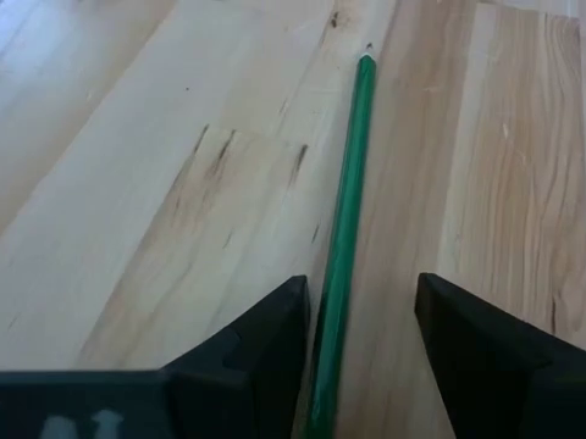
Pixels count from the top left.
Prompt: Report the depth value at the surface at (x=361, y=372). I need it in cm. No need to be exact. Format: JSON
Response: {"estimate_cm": 10}

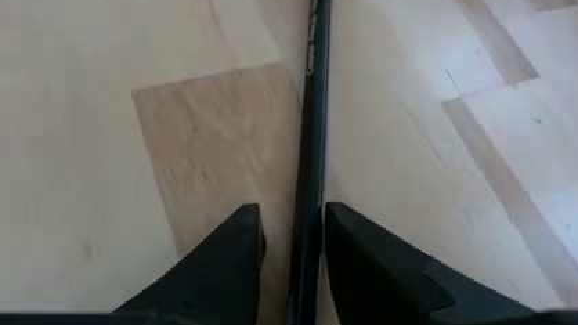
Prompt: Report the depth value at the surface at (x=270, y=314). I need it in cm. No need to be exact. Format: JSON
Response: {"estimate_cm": 9}

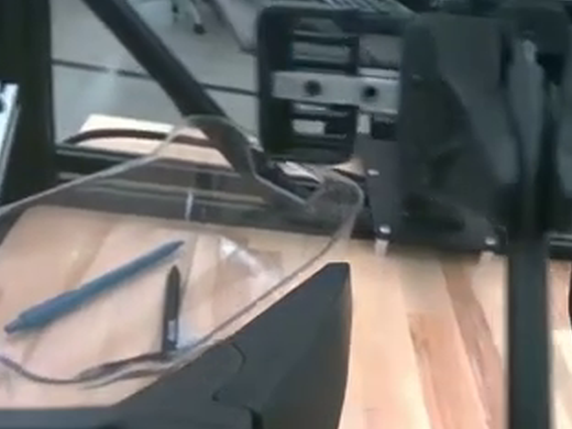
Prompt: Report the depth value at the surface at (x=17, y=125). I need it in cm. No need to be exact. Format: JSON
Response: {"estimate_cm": 51}

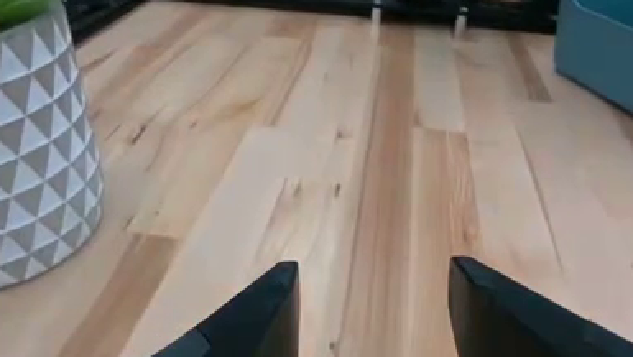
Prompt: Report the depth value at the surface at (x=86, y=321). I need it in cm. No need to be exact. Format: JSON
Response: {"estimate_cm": 26}

